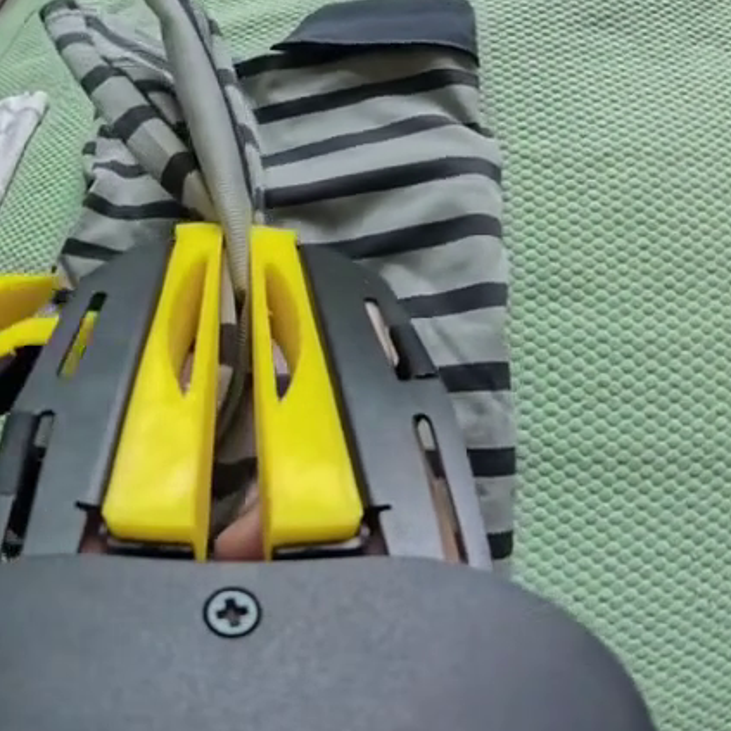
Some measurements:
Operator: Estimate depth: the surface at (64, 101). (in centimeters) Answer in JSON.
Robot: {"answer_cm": 32.9}
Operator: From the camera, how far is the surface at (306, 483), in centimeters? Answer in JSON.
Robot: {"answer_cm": 7.1}
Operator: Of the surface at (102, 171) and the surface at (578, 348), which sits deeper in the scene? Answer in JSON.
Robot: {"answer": "surface at (102, 171)"}
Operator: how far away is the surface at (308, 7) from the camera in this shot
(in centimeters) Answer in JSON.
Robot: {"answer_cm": 30.4}
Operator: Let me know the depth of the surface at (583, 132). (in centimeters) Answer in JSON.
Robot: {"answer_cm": 25.4}
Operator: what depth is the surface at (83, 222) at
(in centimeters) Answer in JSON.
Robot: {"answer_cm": 27.7}
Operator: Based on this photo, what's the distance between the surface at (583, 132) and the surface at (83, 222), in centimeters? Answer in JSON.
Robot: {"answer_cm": 32.7}
